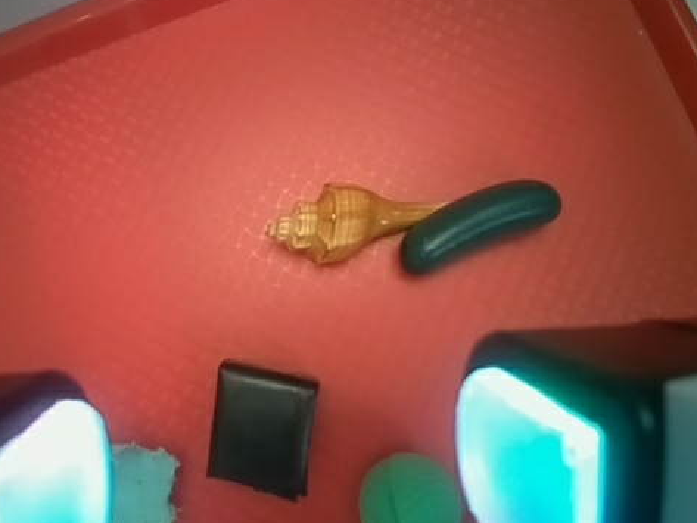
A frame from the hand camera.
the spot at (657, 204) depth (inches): 9.4
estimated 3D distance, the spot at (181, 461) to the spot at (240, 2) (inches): 9.1
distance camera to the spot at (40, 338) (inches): 8.7
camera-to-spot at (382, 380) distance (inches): 9.0
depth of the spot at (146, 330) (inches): 8.9
